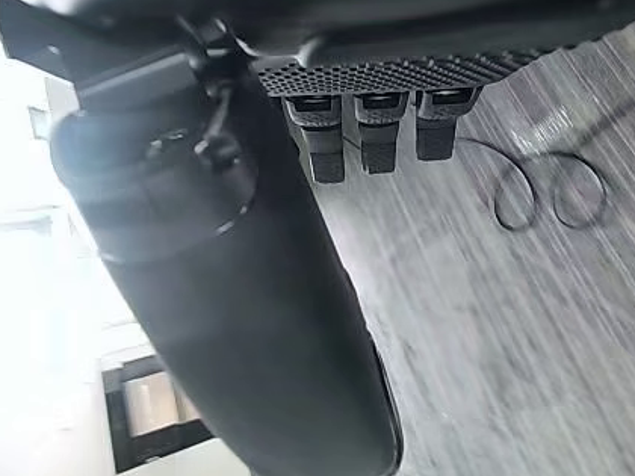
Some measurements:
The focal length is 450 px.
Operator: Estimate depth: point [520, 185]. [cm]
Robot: ~79.2 centimeters.
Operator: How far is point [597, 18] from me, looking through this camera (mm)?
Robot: ~55 millimeters.
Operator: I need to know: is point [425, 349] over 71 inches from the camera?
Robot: Nope.
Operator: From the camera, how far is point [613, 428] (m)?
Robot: ~0.732 meters.
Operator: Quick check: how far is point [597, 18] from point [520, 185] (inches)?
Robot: ~31.8 inches.
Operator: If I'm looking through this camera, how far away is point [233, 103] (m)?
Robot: ~0.060 meters.
